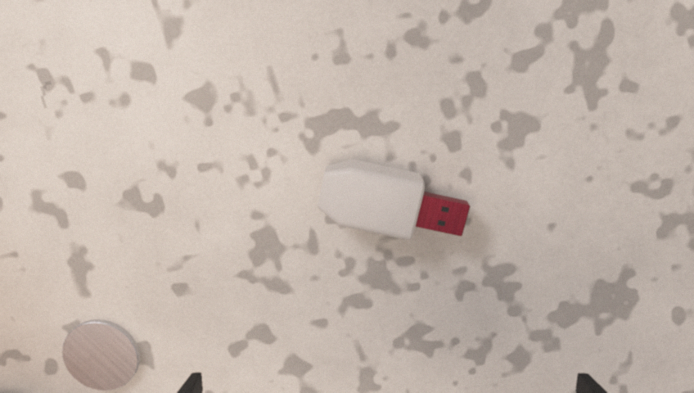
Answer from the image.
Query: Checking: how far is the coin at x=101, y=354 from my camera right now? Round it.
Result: Somewhere near 16 centimetres.
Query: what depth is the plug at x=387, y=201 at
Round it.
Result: Around 14 centimetres.
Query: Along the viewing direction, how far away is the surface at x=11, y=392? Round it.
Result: About 17 centimetres.
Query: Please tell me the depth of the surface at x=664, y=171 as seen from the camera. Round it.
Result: I'd estimate 14 centimetres.
